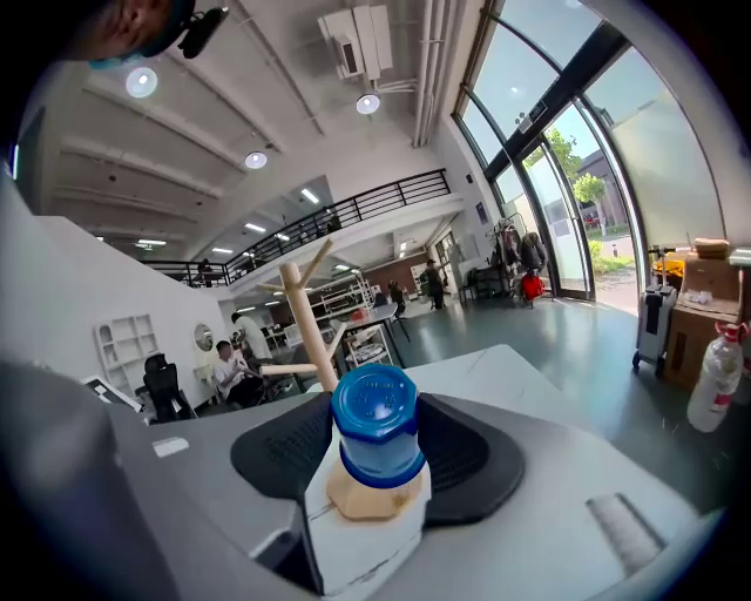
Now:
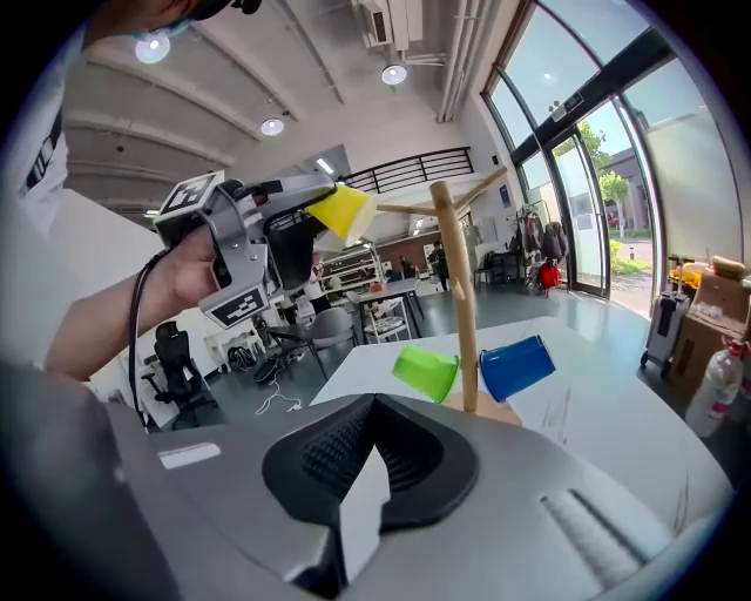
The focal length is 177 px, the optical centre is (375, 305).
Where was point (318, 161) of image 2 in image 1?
[303, 191]
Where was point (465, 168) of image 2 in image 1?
[442, 189]
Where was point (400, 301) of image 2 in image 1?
[378, 328]
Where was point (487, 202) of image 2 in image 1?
[466, 220]
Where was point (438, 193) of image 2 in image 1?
[286, 274]
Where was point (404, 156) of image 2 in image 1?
[383, 183]
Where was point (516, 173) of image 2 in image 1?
[491, 188]
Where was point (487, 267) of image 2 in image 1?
[471, 283]
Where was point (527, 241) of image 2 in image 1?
[506, 254]
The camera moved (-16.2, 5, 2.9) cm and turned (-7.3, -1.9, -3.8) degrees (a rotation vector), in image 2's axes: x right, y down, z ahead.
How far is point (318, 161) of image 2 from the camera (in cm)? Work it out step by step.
Match in image 1: (303, 191)
Lens distortion: too large to triangulate
Depth by eye ≈ 461.6 cm
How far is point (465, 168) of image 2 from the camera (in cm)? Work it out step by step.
Match in image 1: (442, 189)
Lens distortion: too large to triangulate
Depth by eye ≈ 370.2 cm
